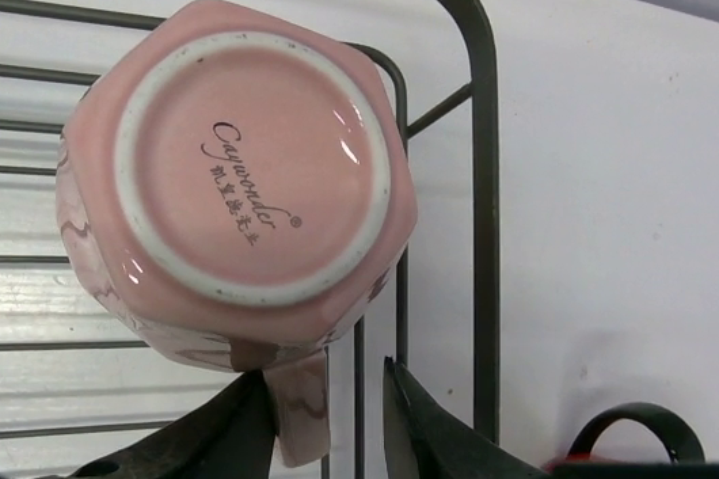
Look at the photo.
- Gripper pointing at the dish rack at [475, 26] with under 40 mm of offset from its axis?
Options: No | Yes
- No
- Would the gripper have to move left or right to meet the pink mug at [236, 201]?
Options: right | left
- left
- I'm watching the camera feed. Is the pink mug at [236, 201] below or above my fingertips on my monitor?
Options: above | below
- above
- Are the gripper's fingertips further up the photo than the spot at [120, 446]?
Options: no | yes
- yes
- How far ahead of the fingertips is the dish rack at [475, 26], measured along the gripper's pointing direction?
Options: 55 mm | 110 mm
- 55 mm
